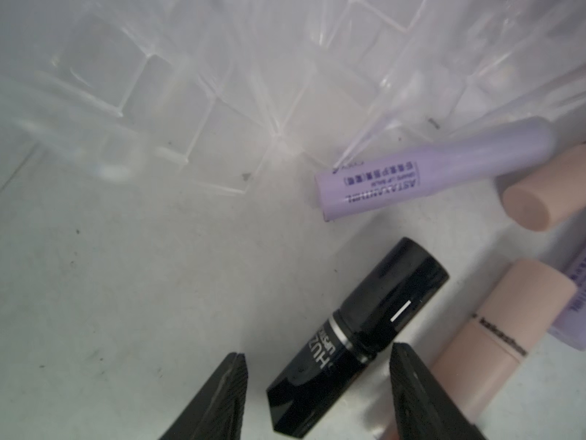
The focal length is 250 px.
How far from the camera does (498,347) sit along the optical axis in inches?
3.12

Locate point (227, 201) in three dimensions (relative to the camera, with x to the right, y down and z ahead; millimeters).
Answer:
(-25, -6, 95)

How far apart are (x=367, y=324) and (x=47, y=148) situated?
13.0cm

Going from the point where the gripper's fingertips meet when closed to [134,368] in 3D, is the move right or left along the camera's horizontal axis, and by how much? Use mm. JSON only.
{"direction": "left", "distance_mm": 67}

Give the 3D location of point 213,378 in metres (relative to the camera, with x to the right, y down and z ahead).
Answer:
(-0.024, 0.046, 0.077)

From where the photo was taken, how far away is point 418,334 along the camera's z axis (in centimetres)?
9.6

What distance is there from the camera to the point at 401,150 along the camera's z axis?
8.6 centimetres

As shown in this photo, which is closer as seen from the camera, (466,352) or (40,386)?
(466,352)

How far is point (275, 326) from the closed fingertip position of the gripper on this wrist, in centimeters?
1.7

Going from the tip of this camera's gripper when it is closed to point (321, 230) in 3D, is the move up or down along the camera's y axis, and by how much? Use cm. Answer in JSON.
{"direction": "up", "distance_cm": 4.7}

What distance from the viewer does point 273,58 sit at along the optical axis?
0.09 metres

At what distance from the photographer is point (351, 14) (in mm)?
88

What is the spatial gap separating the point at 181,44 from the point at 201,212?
0.06 m

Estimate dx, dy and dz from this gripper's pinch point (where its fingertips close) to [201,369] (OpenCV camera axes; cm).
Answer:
(-4.1, 0.5, 0.5)

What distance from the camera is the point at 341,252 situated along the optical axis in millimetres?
94

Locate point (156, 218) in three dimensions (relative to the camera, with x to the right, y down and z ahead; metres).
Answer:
(-0.052, 0.000, 0.096)

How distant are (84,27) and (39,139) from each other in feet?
0.14

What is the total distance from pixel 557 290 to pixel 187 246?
131 millimetres

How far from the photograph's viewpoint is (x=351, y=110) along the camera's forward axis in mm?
91

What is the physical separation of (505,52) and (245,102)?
0.315 ft

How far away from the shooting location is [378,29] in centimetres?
8.8

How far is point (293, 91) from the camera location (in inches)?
3.57
